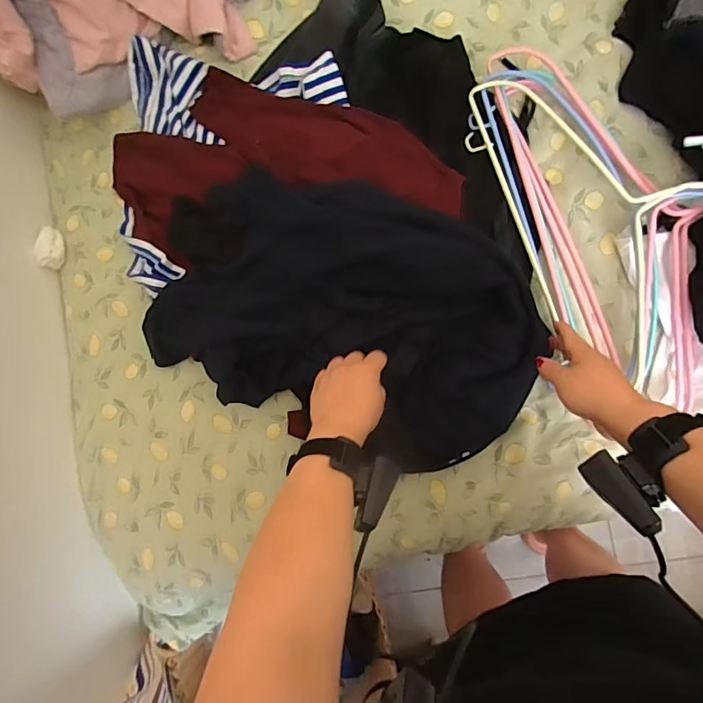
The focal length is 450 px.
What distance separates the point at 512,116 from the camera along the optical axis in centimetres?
58.7

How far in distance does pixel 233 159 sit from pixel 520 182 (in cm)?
38.0

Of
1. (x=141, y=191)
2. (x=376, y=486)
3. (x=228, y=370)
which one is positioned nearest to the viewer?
(x=376, y=486)

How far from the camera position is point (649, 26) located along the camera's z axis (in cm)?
55.2

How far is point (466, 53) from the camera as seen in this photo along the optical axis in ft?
1.941

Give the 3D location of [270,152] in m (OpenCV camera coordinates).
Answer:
(-0.107, -0.260, 0.585)

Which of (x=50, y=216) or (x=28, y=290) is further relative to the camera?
(x=50, y=216)

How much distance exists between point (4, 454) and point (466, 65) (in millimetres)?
730

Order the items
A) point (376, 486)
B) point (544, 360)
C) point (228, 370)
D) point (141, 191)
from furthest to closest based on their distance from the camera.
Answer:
point (141, 191), point (228, 370), point (544, 360), point (376, 486)

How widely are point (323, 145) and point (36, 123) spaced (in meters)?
0.451

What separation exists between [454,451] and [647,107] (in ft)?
1.667

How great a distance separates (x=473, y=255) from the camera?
50.6 cm

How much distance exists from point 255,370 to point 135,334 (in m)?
0.203

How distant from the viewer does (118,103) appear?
640 mm

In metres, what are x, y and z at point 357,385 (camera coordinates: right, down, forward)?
(0.007, 0.036, 0.468)

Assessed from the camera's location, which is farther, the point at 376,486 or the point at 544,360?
the point at 544,360

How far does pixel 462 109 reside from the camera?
1.902 ft

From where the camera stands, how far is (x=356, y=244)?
526 mm

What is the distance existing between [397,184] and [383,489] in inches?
14.10

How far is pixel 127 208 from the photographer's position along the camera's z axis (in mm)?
641

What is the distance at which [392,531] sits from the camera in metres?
0.575

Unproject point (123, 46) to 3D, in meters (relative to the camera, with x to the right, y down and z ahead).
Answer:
(-0.320, -0.428, 0.626)
